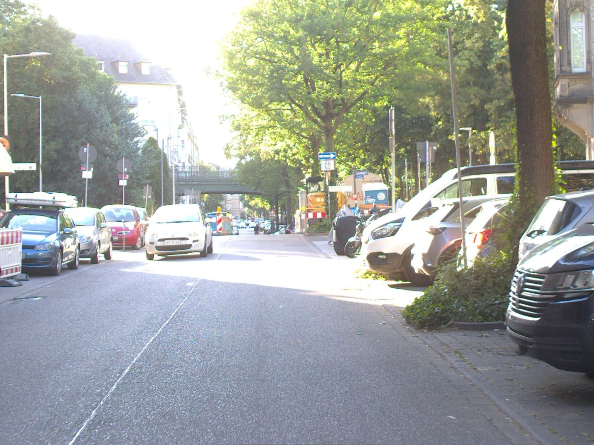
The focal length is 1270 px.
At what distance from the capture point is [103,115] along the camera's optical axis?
73.0 meters

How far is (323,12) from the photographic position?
52.3 m

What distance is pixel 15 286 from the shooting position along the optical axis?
24439 mm

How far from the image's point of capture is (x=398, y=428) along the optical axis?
28.7 feet

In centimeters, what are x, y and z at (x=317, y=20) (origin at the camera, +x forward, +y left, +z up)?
(5109, -82, 805)

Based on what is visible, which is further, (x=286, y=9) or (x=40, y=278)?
(x=286, y=9)

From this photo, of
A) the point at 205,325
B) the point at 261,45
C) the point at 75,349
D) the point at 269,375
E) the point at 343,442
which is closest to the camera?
the point at 343,442

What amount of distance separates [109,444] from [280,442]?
110cm

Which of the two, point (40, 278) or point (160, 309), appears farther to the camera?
point (40, 278)

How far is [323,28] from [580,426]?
43.5 metres

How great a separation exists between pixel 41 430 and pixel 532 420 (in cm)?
342

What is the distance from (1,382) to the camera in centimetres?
1131

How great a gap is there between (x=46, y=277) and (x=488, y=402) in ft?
61.4

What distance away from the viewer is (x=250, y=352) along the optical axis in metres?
12.9

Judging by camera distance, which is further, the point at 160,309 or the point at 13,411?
the point at 160,309

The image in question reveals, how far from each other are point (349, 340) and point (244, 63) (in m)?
41.6

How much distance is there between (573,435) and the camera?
8.40 m

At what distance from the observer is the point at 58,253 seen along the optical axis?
27.8 metres

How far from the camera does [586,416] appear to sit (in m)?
9.07

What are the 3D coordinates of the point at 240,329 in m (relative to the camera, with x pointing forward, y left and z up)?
(15.35, 0.69, -1.28)

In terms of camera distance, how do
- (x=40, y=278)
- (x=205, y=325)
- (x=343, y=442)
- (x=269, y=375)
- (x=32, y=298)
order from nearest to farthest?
(x=343, y=442)
(x=269, y=375)
(x=205, y=325)
(x=32, y=298)
(x=40, y=278)

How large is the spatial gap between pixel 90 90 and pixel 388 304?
182 feet

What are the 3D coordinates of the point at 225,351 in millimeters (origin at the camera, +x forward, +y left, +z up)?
(13055, 735, -1316)
